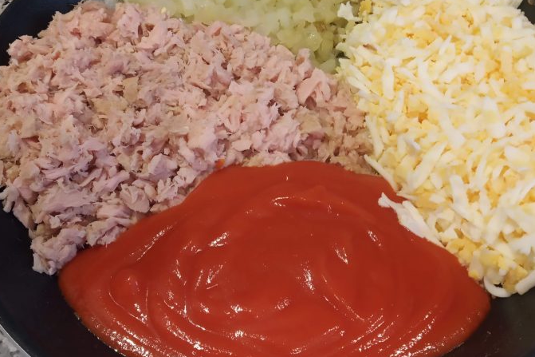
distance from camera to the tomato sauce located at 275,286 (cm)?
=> Looks like 28.1 cm.
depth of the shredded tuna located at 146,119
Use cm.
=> Somewhere near 31.9 cm.
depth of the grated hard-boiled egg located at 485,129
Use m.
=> Estimated at 0.311 m.
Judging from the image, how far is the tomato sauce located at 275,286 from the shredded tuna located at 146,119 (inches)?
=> About 3.5 in.
